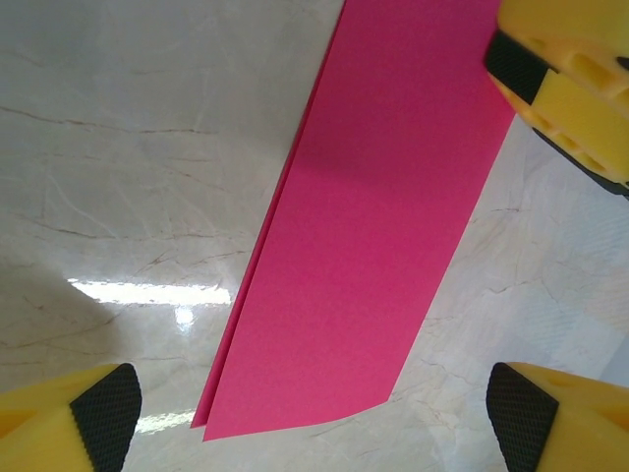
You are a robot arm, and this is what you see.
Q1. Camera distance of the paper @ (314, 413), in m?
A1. 0.162 metres.

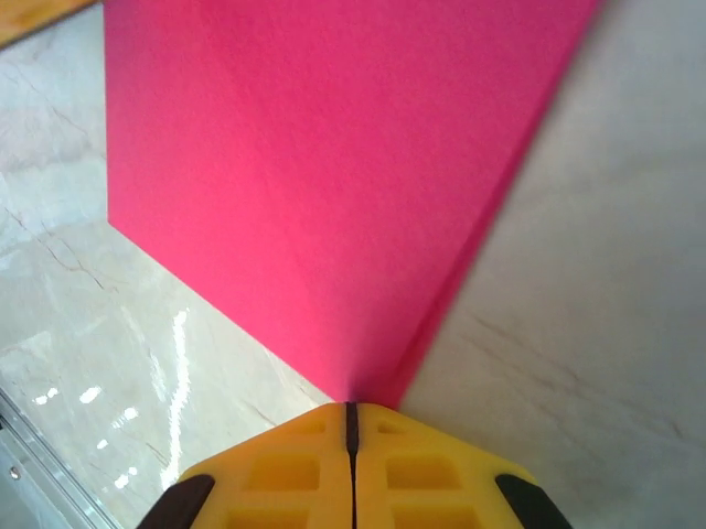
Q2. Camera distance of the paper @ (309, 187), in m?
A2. 0.079 metres.

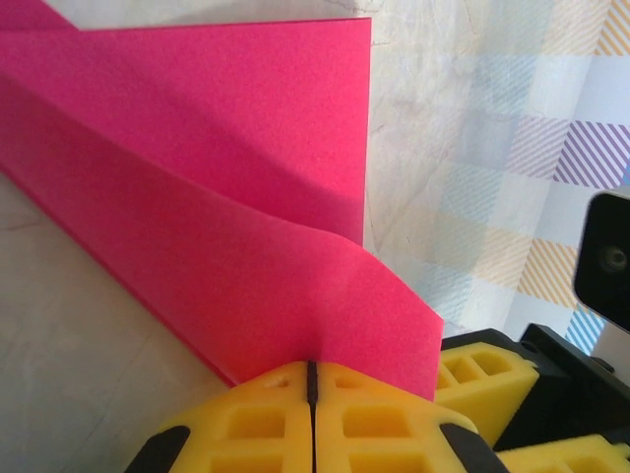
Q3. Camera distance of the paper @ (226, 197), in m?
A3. 0.064 metres.

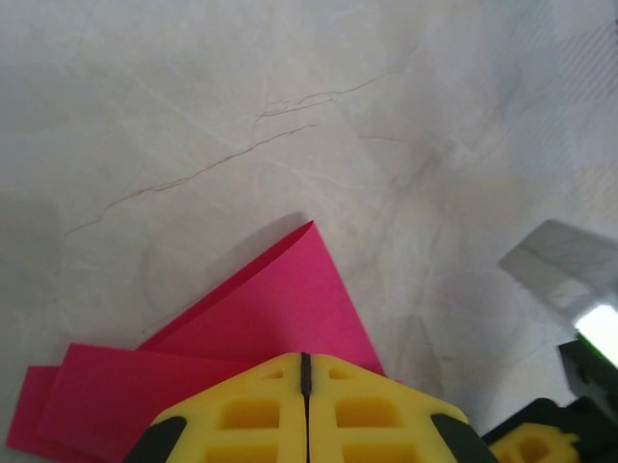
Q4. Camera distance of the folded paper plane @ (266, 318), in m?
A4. 0.097 metres.

